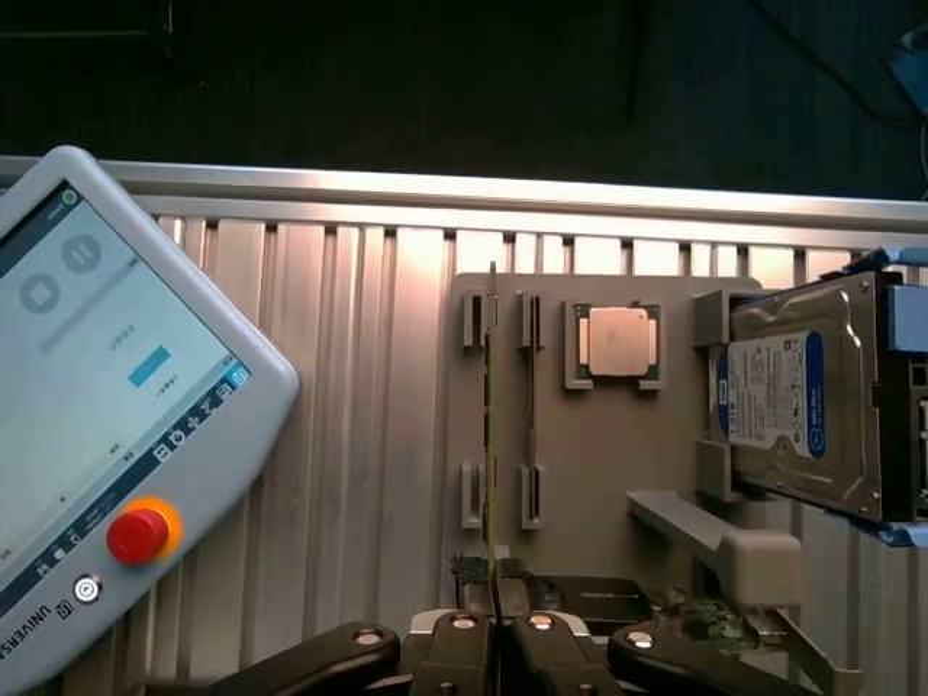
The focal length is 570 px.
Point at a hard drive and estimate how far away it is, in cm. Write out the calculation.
Position in the image: (817, 402)
Endpoints: (818, 282), (818, 505)
Span in the image = 505 - 282 = 223 px
True span ≈ 10.3 cm
Distance from the camera = focal length · true span / span in the image = 570 · 10.3 / 223 = 26.3 cm
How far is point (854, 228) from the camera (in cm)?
39.4
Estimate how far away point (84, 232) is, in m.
0.34
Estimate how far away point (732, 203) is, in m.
0.39
